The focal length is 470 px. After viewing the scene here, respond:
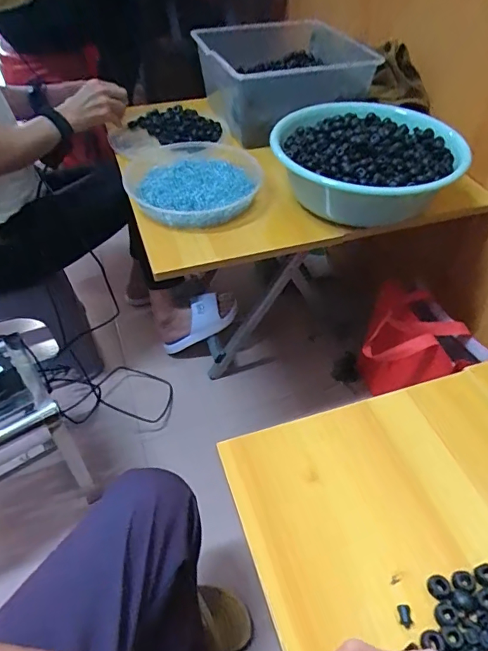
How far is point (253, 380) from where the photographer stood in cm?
117.5

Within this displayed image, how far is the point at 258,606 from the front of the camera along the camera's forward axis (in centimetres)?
79.0

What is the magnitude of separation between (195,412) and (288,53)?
33.51 inches

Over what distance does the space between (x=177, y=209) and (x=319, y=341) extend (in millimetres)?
570

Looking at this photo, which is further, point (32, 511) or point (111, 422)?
point (111, 422)

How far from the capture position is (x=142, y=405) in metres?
1.14

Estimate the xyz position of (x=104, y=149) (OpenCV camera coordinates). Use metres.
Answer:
(-0.265, -0.333, 0.887)

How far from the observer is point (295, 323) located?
118.5cm

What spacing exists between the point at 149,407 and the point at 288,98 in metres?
0.74

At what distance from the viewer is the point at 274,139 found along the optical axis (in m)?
0.75

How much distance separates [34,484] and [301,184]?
0.77 m

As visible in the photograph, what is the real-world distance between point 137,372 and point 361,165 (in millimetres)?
718

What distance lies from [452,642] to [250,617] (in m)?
0.53

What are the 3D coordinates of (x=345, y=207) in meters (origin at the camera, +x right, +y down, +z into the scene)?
(0.156, -0.181, 0.718)

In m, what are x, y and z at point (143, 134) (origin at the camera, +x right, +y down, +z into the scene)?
(-0.206, -0.390, 0.960)

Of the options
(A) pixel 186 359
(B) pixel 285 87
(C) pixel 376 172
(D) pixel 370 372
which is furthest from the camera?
(A) pixel 186 359

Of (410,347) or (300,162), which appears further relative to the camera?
(410,347)

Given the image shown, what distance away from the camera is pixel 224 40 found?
89.6cm

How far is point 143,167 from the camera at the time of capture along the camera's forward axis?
850 mm

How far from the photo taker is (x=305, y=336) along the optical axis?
1178 millimetres

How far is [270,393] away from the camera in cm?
118.6

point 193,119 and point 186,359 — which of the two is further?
point 186,359

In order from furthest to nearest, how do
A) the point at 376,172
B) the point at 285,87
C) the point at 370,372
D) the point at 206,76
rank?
the point at 206,76, the point at 370,372, the point at 285,87, the point at 376,172
